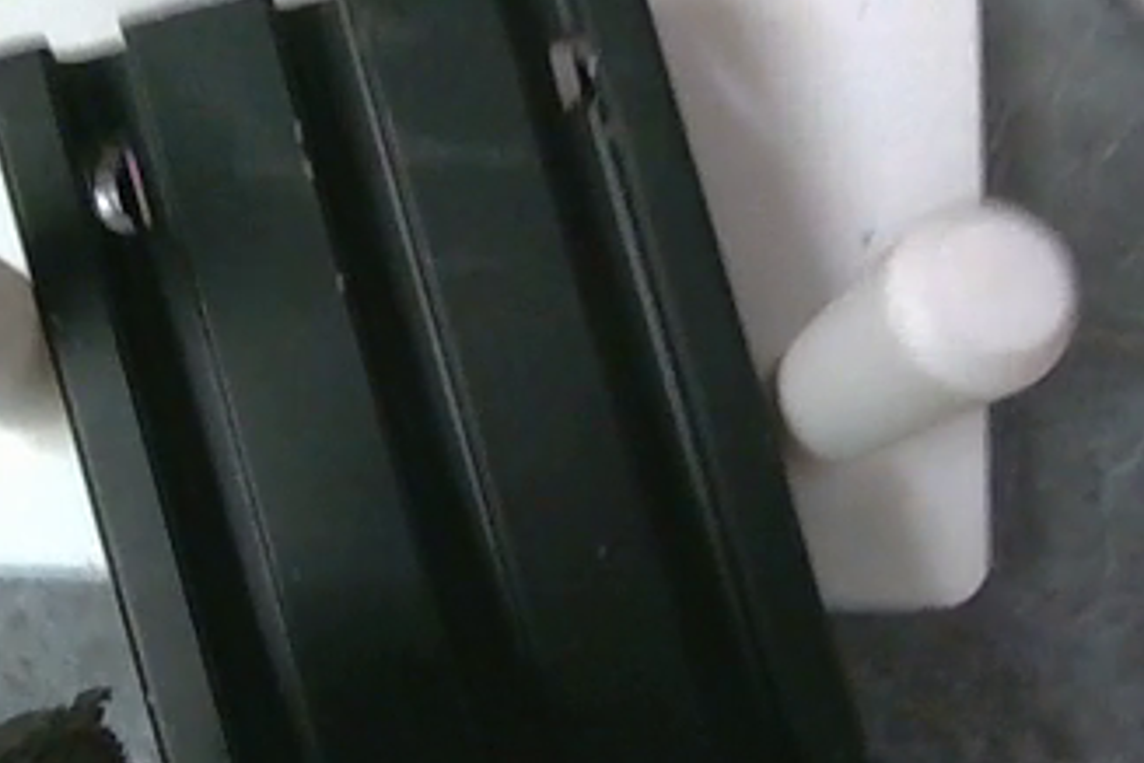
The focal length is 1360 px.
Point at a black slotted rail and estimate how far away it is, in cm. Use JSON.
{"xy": [467, 617], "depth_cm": 11.6}
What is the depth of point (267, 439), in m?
0.114
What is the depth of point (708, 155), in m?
0.152
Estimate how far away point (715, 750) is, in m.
0.117
